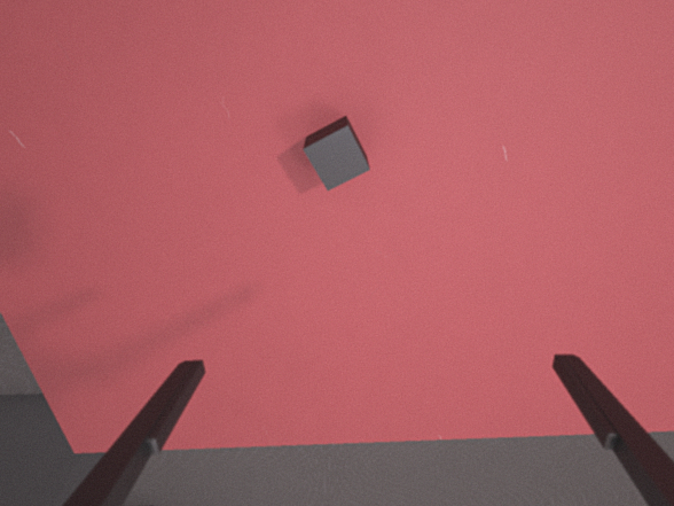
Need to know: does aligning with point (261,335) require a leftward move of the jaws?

Yes.

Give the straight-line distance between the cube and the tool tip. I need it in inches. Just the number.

5.0

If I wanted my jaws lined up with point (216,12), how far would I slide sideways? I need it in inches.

left: 3.0

